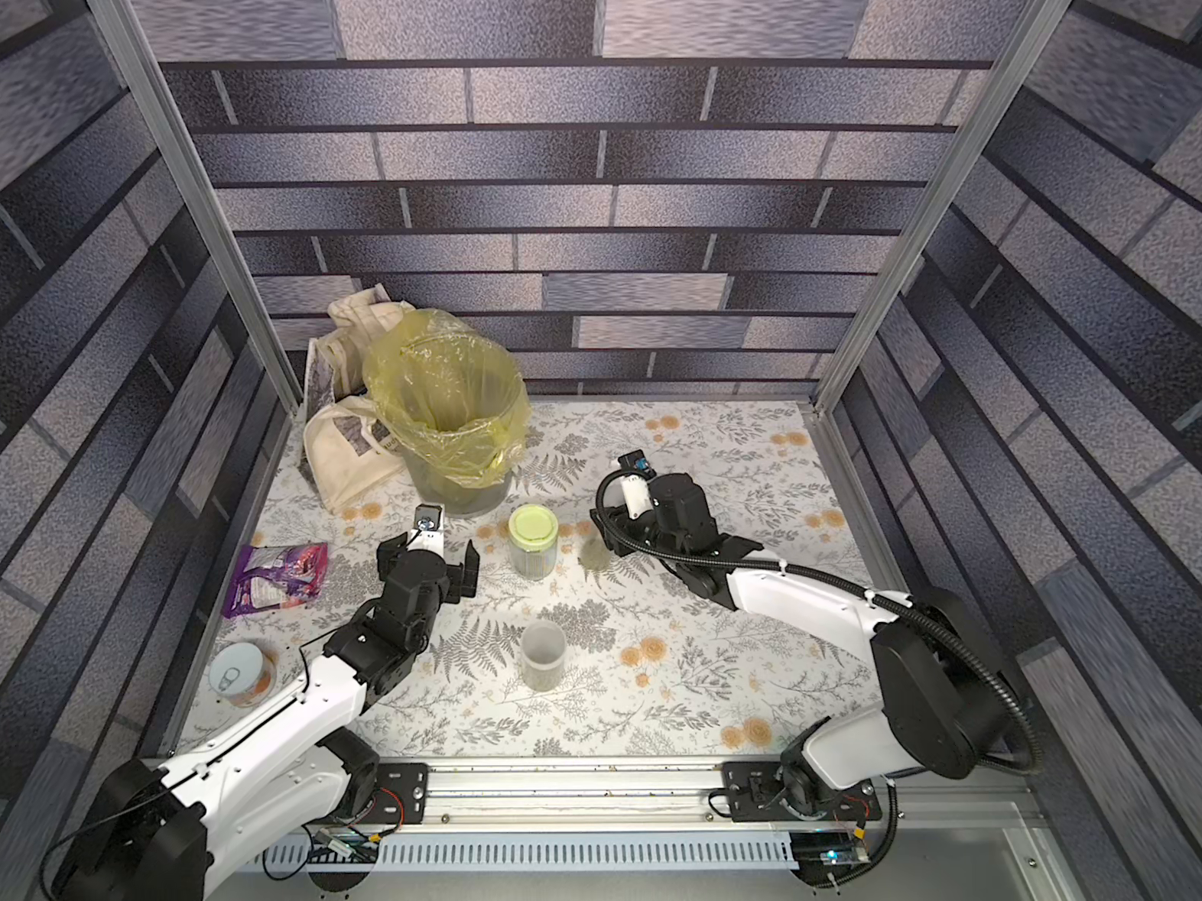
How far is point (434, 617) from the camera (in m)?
0.683
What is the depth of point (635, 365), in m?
1.218
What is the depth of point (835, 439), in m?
1.233
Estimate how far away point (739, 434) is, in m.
1.174
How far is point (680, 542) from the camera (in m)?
0.684
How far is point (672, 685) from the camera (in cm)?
85.1
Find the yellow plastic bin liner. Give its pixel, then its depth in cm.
(448, 393), 102.2 cm
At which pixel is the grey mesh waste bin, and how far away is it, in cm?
(449, 497), 104.2 cm
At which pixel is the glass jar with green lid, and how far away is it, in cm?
(535, 528), 87.3 cm
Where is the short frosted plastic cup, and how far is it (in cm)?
(543, 642), 76.6 cm
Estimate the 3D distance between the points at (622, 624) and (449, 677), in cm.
28.9
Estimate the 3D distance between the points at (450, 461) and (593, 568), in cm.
32.2
